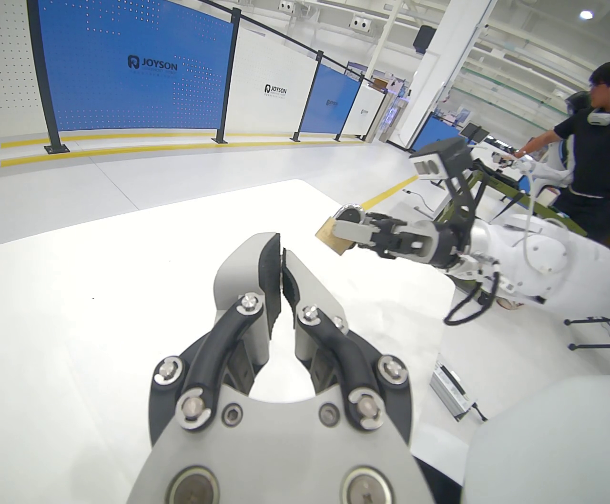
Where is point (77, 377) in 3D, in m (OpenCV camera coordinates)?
(-0.228, 0.132, 0.228)

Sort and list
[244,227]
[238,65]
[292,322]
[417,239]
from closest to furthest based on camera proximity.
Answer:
[417,239] < [292,322] < [244,227] < [238,65]

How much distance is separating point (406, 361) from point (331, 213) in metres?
0.450

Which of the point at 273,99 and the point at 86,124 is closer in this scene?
the point at 86,124

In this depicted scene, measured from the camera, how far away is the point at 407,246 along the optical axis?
0.265 m

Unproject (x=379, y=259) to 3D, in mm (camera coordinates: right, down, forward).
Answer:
(236, 12, 589)

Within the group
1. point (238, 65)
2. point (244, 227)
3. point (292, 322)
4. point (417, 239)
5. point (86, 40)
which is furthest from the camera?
point (238, 65)

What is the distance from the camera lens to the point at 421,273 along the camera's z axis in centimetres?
59.5

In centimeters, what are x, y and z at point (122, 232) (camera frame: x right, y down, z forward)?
(-29.2, -3.9, 39.2)

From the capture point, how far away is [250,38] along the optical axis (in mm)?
2093

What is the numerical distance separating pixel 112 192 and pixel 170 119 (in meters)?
1.059

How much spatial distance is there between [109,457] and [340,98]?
4.654 metres

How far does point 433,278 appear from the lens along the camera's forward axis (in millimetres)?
591

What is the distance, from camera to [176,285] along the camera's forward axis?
13.88 inches

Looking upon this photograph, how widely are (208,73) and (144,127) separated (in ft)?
2.535

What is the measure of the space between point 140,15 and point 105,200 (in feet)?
4.311

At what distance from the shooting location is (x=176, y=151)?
6.495 ft

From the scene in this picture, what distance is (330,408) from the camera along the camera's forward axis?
6.3cm

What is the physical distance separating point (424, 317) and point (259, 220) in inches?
16.86

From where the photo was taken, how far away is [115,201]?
1.320 m

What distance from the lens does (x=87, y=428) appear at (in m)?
0.203

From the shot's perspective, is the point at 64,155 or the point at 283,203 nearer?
the point at 283,203
